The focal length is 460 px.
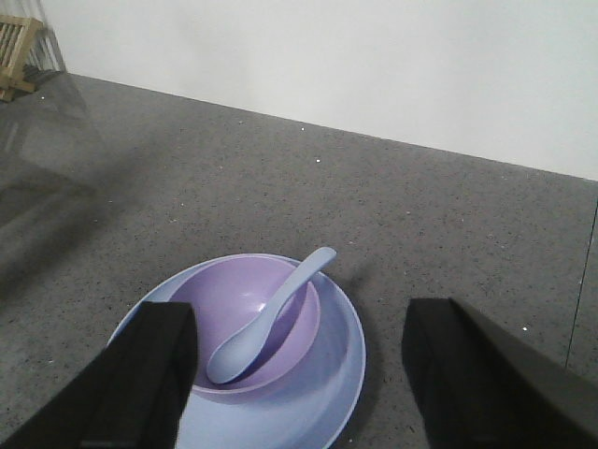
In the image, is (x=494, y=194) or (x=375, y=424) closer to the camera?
(x=375, y=424)

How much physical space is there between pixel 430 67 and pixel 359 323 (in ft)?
1.136

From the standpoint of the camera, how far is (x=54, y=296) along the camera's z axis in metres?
0.499

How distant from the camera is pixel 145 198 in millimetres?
622

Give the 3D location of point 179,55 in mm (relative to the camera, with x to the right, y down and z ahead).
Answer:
(-205, -266, 803)

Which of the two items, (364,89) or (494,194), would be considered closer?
(494,194)

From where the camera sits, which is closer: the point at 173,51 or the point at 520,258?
the point at 520,258

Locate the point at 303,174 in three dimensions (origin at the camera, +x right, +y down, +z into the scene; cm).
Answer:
(0.6, -4.8, 62.8)

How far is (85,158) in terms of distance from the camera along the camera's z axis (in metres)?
0.719

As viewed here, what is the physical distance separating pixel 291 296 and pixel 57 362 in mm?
231

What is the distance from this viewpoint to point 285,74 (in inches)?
27.77

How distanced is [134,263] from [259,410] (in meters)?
0.240

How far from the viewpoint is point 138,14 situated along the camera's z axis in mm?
797

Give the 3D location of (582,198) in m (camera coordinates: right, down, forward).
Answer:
(0.326, -0.013, 0.537)

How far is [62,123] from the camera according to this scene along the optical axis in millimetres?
816

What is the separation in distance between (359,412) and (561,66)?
1.359 feet

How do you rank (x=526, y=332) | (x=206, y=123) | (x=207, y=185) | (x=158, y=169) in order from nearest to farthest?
(x=526, y=332), (x=207, y=185), (x=158, y=169), (x=206, y=123)

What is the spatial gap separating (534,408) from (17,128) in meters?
0.925

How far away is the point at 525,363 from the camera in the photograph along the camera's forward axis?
0.275ft

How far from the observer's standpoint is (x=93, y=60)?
0.942 meters

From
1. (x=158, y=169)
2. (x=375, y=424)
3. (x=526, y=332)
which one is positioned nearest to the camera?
(x=375, y=424)

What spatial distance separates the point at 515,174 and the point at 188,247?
0.411 metres

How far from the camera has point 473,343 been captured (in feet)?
0.321
